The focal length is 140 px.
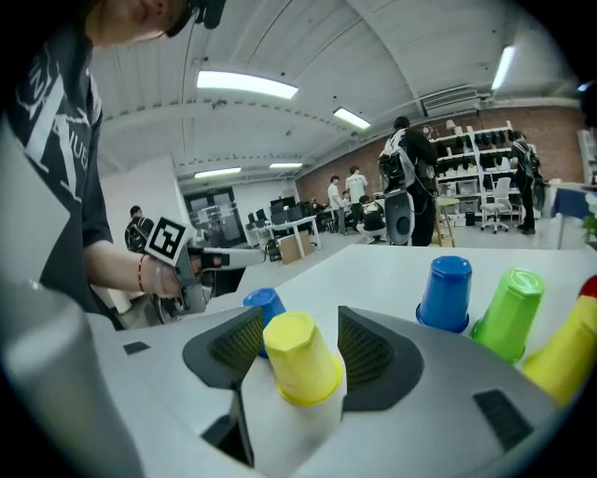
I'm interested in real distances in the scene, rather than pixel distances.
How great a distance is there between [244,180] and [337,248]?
410.5 centimetres

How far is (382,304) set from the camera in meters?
0.197

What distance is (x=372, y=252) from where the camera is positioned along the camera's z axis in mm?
401

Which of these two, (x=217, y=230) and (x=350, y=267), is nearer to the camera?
(x=350, y=267)

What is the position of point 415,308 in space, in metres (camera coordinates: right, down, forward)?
(0.172, 0.104, 0.161)

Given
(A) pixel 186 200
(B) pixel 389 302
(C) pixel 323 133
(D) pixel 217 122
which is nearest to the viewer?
(B) pixel 389 302

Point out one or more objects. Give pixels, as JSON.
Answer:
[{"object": "yellow cup", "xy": [300, 358]}]

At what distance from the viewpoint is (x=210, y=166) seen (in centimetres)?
315.6

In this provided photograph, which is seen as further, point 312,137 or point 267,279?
point 312,137

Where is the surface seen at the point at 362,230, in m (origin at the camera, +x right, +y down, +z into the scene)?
(1.220, -0.163, 2.589)

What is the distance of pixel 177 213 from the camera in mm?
2209

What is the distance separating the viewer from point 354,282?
0.944 ft

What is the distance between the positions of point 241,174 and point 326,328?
513.9cm

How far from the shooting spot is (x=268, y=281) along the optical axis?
2237 millimetres

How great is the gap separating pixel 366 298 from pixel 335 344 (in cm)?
10.6

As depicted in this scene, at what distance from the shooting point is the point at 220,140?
242.5cm

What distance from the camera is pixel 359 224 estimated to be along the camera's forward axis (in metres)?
2.696

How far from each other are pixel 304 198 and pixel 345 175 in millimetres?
2198
